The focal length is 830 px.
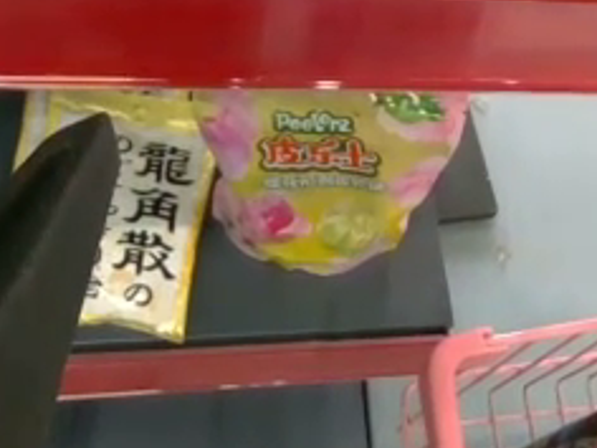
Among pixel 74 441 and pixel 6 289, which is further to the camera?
pixel 74 441

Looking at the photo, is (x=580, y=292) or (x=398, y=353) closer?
(x=398, y=353)

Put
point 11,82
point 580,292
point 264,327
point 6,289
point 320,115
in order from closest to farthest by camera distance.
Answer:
point 6,289 < point 11,82 < point 320,115 < point 264,327 < point 580,292

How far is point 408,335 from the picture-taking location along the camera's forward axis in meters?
0.633

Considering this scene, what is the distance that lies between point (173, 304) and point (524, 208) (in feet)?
2.730

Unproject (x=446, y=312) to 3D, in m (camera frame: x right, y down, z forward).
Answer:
(0.114, 0.069, 0.646)

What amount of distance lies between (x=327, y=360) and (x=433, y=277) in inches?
4.12

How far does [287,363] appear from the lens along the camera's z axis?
0.639 m

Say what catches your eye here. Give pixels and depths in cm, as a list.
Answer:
- pink cart [443,436]: 39.8 cm

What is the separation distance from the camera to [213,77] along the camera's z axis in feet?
0.845

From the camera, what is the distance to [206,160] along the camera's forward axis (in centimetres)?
65.5

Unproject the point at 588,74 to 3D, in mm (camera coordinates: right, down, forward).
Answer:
(99, -51, 279)

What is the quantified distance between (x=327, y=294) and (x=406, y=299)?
0.060m

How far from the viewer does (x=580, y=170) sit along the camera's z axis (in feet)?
4.437

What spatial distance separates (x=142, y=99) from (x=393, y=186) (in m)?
0.234

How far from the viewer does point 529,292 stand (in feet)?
4.092

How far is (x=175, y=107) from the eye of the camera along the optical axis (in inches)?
26.42

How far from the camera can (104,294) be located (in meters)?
0.606
